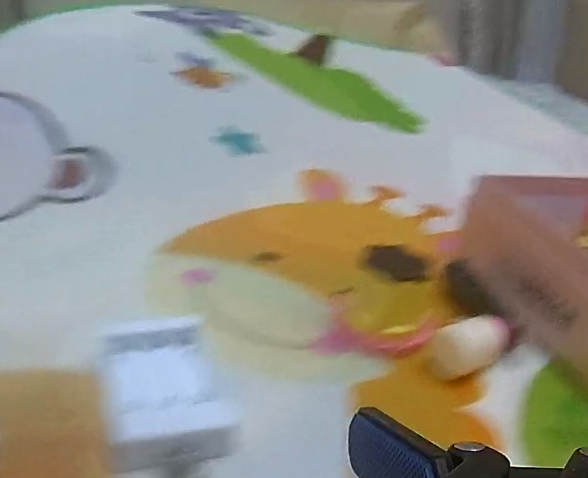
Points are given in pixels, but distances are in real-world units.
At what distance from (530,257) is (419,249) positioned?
0.10 meters

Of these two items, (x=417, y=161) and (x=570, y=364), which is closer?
(x=570, y=364)

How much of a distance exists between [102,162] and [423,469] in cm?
37.9

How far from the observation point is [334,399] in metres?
0.26

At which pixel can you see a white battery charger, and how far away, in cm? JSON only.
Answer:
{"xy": [163, 391], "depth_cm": 22.8}

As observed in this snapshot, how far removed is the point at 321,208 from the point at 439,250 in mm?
100

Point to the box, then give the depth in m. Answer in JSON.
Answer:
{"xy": [577, 303], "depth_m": 0.296}

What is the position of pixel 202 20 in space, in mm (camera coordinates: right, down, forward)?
(-106, -275, 680)

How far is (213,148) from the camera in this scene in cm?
48.9

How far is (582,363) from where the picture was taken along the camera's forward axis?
292 millimetres

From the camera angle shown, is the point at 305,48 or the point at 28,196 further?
the point at 305,48

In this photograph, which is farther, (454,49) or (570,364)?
(454,49)

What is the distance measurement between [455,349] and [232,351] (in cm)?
11.1

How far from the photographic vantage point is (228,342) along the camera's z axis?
28.6 centimetres

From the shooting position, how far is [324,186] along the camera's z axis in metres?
0.50

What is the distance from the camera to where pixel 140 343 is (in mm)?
256

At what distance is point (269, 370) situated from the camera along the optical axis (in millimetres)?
269

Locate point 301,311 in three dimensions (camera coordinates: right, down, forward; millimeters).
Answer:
(4, 40, 320)

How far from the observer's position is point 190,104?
0.53 meters
